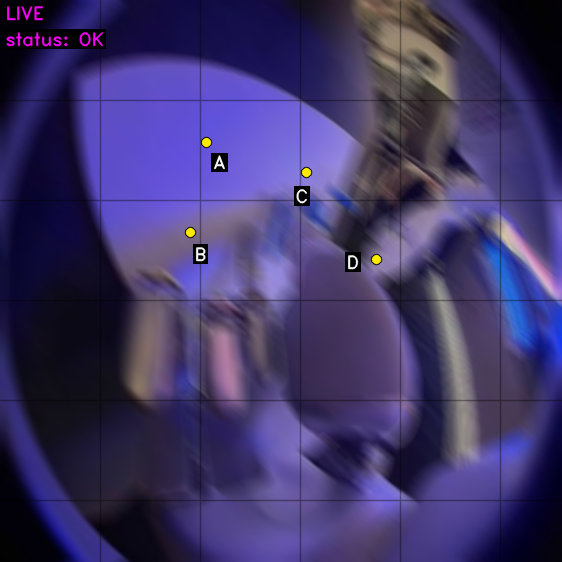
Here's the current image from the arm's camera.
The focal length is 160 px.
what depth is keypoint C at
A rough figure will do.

15 cm.

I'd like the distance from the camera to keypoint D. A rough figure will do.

33 cm.

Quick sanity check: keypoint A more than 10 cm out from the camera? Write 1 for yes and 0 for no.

0

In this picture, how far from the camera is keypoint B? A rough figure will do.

8 cm.

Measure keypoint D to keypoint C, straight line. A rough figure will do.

28 cm.

